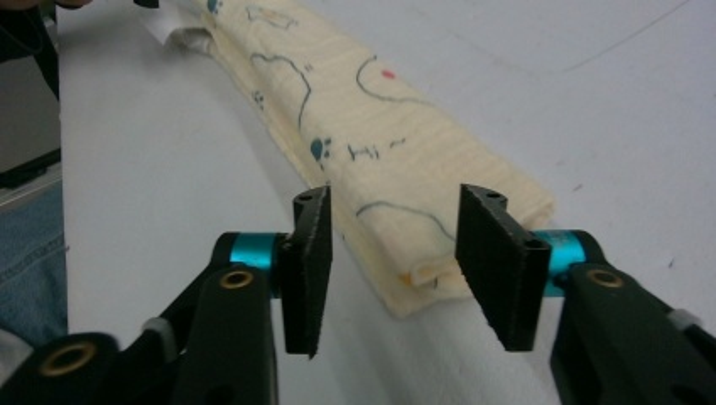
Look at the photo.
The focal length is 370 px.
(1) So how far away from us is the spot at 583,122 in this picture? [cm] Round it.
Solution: 18 cm.
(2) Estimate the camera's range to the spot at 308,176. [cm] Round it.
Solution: The spot at 308,176 sits about 19 cm away.
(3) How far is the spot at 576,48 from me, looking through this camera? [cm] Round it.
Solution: I'd estimate 21 cm.
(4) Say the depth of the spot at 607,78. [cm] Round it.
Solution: Approximately 19 cm.
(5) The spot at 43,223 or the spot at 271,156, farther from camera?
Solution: The spot at 43,223 is further away.
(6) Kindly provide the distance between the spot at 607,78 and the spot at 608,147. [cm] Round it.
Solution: roughly 5 cm
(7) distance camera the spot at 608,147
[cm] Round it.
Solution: I'd say 17 cm.
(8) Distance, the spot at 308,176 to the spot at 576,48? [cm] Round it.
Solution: I'd say 17 cm.
